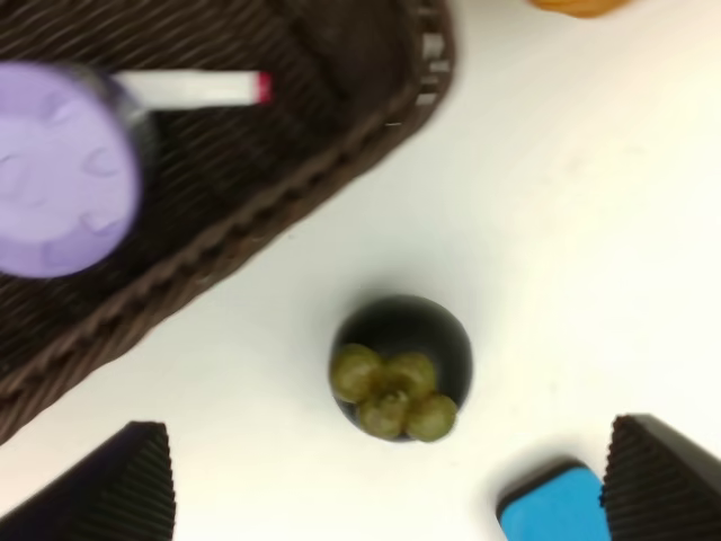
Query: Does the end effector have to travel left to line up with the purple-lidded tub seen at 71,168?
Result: yes
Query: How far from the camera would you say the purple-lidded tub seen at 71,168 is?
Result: About 23.4 cm from the camera.
